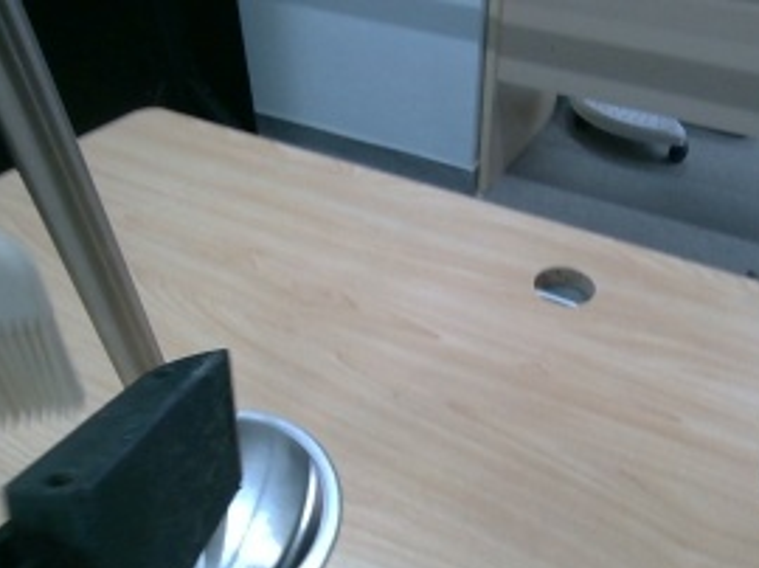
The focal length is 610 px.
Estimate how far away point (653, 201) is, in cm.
173.3
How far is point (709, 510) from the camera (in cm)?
35.5
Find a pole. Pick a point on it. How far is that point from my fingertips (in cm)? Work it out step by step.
Where the fingertips would meet: pixel (497, 372), depth ≈ 11.2 cm
Pole: pixel (66, 198), depth ≈ 19.9 cm
Forward = object depth - fingertip depth = 19.9 - 11.2 = 8.7 cm
Right of the fingertips ≈ -13.4 cm
Down from the fingertips ≈ -5.2 cm
Straight-line distance = sqrt(forward^2 + right^2 + down^2) = sqrt(8.7^2 + (-13.4)^2 + (-5.2)^2) = 16.8 cm
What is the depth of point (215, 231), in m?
0.542
